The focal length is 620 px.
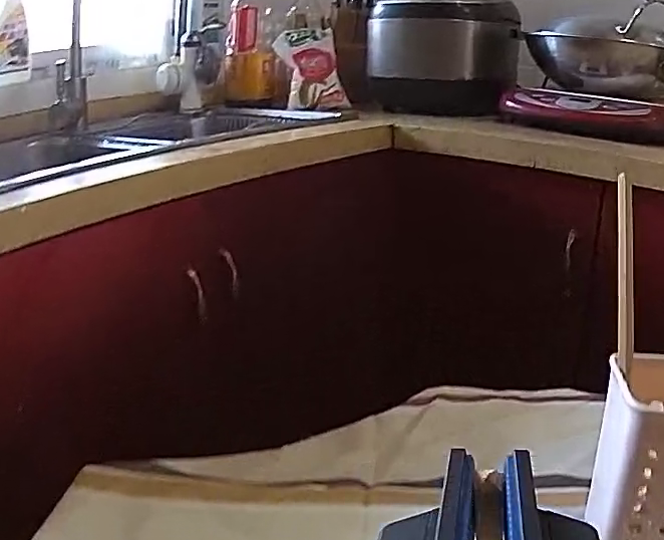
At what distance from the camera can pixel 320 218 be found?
89.4 cm

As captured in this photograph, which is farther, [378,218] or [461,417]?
[378,218]

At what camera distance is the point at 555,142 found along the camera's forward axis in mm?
824

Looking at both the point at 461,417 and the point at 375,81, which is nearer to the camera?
the point at 461,417

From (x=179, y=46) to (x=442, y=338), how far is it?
31.47 inches

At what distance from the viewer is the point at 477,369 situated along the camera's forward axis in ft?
3.267

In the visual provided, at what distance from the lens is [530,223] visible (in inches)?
34.12

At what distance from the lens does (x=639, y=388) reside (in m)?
0.317

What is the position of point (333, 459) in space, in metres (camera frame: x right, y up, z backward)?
(-0.003, -0.158, -0.508)

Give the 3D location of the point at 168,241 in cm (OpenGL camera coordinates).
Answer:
(-18.8, 3.4, -68.6)

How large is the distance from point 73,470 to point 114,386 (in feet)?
0.347

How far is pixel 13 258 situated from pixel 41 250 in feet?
0.105

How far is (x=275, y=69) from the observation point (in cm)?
120.4

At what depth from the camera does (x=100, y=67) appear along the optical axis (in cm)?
123.9

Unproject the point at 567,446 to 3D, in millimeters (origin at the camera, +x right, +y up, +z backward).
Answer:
(199, -153, -490)

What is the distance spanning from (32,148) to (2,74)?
0.210 meters

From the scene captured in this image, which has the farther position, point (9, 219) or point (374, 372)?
point (374, 372)

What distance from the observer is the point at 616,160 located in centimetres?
75.3

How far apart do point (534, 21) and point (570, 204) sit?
2.408 feet

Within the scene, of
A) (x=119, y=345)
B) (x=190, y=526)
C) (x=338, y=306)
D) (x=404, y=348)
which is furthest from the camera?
(x=404, y=348)

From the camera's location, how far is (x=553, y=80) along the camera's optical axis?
99.8 centimetres

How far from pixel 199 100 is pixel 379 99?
0.375 meters

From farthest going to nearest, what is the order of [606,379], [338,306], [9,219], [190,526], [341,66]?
[341,66] → [338,306] → [606,379] → [9,219] → [190,526]
